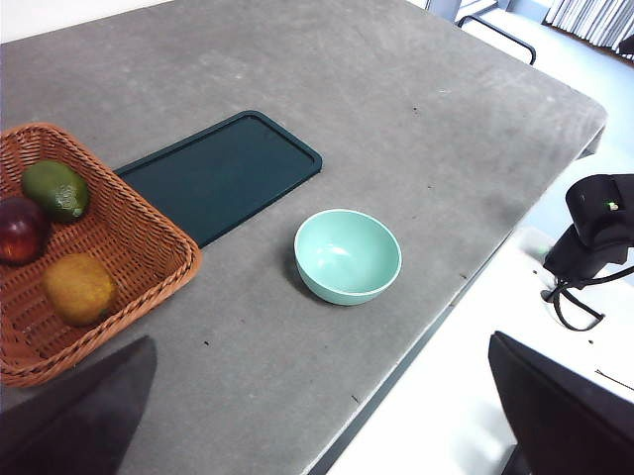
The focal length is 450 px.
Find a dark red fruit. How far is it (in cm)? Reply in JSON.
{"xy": [20, 231], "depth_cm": 43.3}
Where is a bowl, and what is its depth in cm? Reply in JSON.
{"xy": [347, 255], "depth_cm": 54.3}
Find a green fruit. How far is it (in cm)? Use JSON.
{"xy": [55, 191], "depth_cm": 47.0}
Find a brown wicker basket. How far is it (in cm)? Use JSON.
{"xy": [150, 248], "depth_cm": 47.8}
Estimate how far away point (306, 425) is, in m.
0.42
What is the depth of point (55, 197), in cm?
46.9
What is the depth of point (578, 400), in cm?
8.5
